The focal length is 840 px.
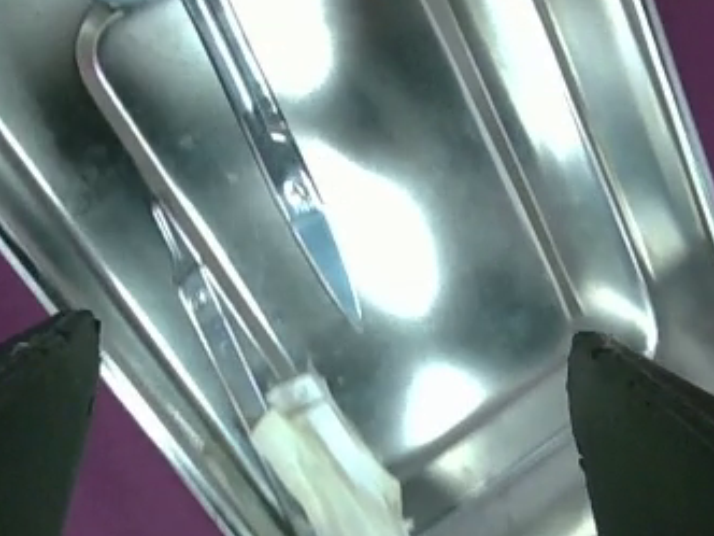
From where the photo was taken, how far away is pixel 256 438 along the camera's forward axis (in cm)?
25.1

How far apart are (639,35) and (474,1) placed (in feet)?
0.159

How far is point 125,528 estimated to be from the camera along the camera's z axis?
0.820 ft

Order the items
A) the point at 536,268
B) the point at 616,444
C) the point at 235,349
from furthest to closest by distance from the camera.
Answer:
the point at 536,268 > the point at 235,349 > the point at 616,444

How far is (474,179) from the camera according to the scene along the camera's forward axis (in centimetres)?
25.5

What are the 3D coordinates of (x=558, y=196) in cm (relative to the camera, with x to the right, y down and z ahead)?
(6.3, -2.3, 26.7)

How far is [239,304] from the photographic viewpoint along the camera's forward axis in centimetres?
24.0

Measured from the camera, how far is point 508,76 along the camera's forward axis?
248 mm

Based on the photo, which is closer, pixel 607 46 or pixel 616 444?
pixel 616 444

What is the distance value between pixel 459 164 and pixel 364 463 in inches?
3.83

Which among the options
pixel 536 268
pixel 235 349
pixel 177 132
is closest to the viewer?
pixel 177 132

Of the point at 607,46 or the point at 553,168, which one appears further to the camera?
the point at 553,168

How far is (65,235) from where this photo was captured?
218mm

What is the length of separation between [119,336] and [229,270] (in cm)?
3.5

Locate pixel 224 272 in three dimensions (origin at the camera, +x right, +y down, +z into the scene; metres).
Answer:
(-0.037, 0.001, 0.236)

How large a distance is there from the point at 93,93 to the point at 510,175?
0.410ft

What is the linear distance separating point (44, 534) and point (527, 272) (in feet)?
0.598

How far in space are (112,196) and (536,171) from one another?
12.8cm

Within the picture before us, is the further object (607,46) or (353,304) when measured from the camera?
(353,304)

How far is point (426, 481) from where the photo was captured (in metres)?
0.282

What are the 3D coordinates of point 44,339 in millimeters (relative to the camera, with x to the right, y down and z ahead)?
(-48, 11, 129)

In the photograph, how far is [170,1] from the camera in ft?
0.686

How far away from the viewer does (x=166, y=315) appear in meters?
0.234
